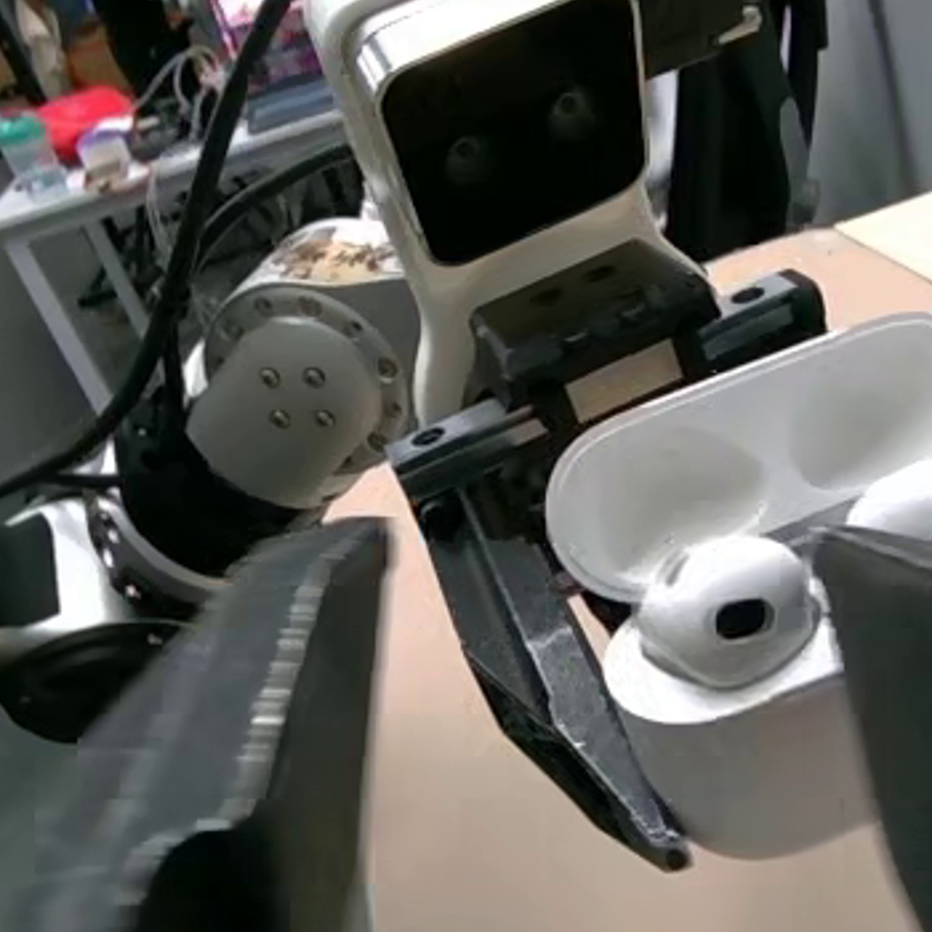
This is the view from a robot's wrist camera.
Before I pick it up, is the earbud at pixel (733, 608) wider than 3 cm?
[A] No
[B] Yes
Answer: [A]
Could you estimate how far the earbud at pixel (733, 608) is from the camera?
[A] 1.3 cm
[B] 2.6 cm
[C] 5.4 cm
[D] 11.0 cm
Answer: [D]
